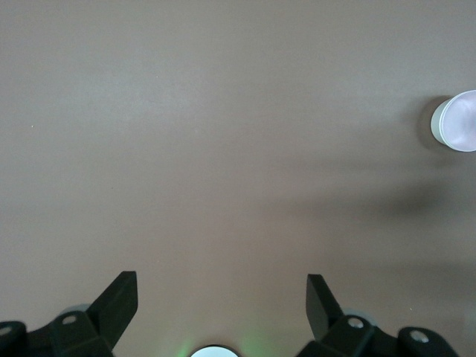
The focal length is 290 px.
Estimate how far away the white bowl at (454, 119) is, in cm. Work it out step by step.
Physical size ~ 10.0 cm
Opposite edges: (453, 97), (453, 149)
Size in the image = 149 - 97 = 52 px
Distance = focal length * physical size / size in the image = 290 * 10.0 / 52 = 55.8 cm
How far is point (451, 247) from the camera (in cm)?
64.2
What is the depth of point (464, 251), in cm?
64.4
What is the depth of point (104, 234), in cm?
64.0
